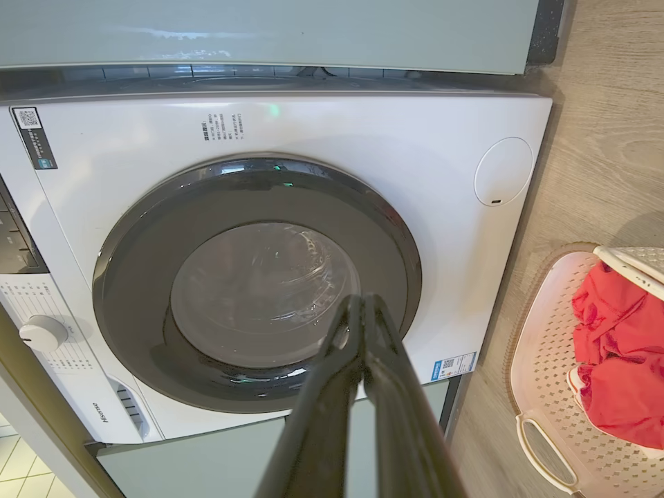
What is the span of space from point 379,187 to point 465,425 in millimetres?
778

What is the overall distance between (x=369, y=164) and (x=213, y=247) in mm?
258

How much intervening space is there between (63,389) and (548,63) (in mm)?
958

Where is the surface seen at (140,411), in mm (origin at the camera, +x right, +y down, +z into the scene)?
(-349, 297, 644)

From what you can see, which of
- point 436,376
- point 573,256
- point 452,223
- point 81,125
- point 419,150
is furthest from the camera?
point 436,376

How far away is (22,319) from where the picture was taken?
0.518 m

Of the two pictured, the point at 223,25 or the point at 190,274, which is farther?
the point at 190,274

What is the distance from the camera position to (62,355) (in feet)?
1.823

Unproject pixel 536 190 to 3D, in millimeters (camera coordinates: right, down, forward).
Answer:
(365, -105, 585)

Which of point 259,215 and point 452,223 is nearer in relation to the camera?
point 259,215

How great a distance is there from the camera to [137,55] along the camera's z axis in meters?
0.399

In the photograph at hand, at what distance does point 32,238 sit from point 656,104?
0.810 m

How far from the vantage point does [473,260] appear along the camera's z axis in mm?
616

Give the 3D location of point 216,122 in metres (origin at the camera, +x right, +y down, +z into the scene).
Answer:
(-0.142, -0.157, 0.431)

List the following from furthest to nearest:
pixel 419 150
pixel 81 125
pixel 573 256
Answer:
pixel 419 150 > pixel 81 125 > pixel 573 256

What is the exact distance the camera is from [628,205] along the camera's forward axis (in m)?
0.426

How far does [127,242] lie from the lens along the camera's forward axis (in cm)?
45.1

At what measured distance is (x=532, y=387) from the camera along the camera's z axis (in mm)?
486

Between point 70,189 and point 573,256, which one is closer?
point 573,256

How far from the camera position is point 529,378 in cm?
48.9

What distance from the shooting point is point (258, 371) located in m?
0.647

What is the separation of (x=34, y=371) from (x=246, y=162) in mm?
499

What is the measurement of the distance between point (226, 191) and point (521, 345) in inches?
18.03
